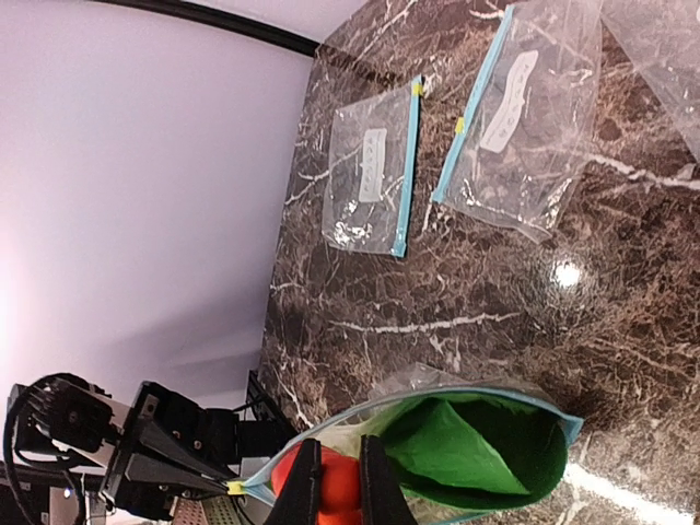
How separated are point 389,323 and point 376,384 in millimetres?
65

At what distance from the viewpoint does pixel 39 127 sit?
0.519 metres

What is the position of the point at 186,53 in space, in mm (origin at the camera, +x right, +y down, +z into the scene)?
(-315, -431, 642)

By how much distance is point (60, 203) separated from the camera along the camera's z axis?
556 millimetres

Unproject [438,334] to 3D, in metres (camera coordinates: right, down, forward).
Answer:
(0.083, 0.060, 0.305)

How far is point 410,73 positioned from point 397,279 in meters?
0.238

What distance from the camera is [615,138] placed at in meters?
0.182

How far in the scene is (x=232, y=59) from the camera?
68.9cm

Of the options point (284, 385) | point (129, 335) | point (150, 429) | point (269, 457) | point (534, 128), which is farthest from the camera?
point (129, 335)

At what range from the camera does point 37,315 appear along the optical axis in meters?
0.543

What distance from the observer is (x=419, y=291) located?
1.100 ft

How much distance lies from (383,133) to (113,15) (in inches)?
25.59

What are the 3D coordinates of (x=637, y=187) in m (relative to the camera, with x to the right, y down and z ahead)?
(0.174, -0.044, 0.168)

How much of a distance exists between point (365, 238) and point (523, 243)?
0.203m

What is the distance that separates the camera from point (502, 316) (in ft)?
0.819

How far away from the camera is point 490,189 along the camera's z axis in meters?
0.273

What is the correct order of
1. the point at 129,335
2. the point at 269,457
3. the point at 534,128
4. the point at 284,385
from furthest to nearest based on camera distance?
1. the point at 129,335
2. the point at 284,385
3. the point at 269,457
4. the point at 534,128

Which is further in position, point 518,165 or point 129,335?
point 129,335

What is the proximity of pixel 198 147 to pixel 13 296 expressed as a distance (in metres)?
0.472

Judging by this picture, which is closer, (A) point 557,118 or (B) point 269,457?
(A) point 557,118

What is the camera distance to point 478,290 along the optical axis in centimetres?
27.3

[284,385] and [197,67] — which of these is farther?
[197,67]

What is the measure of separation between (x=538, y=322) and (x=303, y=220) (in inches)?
17.32
